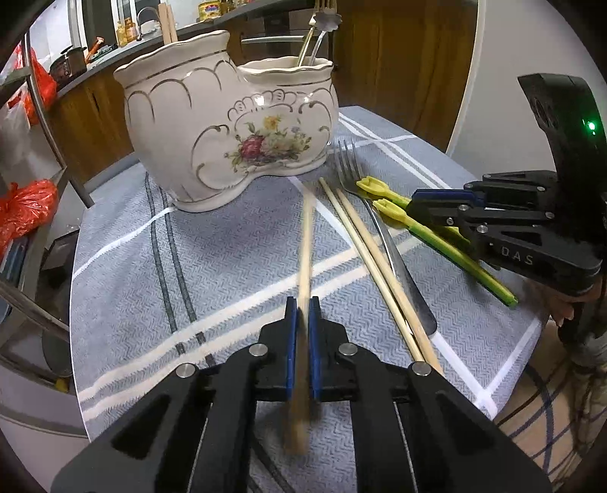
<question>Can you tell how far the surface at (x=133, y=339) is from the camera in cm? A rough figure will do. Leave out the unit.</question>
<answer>12</answer>
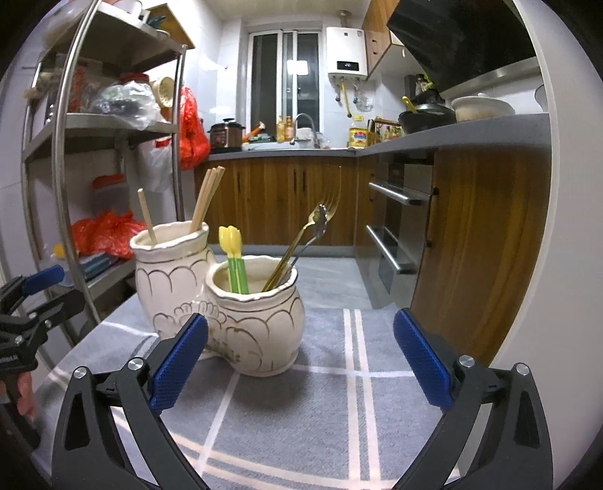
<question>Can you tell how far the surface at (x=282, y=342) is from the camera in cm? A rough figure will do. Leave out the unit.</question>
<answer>18</answer>
